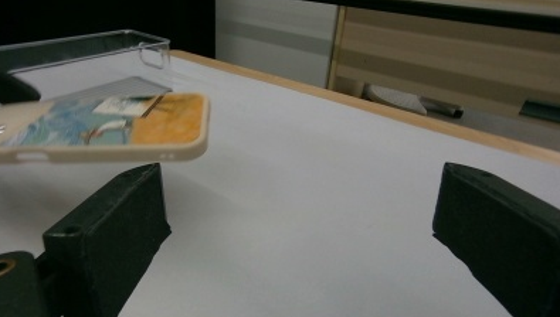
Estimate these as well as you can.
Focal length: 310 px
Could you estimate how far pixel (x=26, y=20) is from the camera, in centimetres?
Maybe 92.7 centimetres.
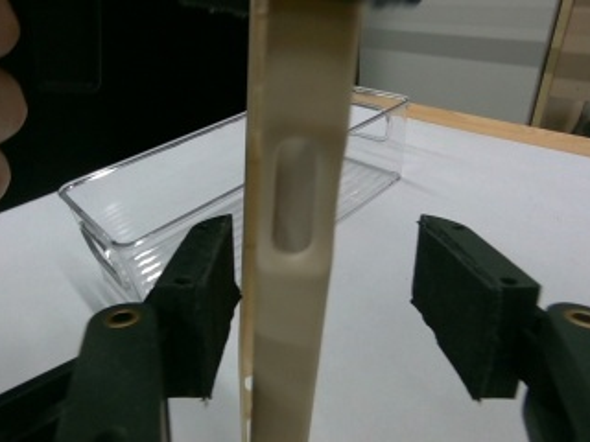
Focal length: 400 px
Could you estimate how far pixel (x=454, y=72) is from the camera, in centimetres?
Maybe 145.1 centimetres.
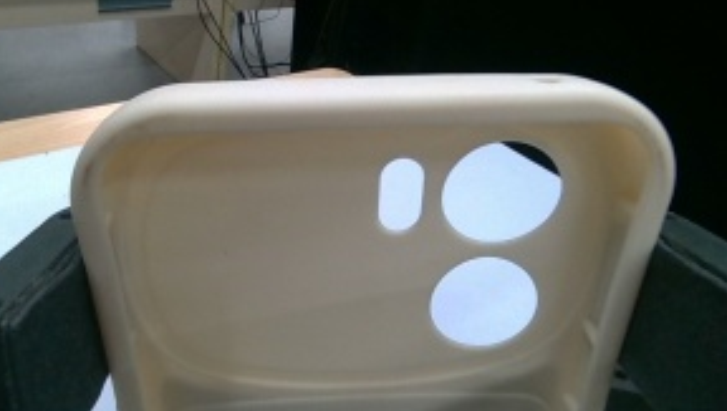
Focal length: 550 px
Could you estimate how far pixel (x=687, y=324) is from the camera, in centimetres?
Maybe 7.8 centimetres.
